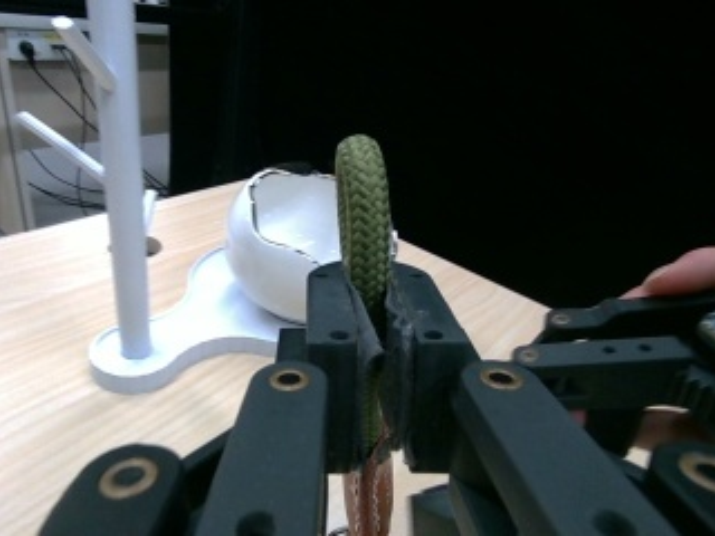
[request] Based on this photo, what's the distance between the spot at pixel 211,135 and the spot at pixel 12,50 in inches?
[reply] Around 20.9 inches
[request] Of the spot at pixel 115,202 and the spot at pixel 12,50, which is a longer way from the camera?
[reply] The spot at pixel 12,50
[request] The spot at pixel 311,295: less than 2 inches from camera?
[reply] No
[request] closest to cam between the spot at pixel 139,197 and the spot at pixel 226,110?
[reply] The spot at pixel 139,197
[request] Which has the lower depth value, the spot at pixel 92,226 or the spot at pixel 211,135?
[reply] The spot at pixel 92,226
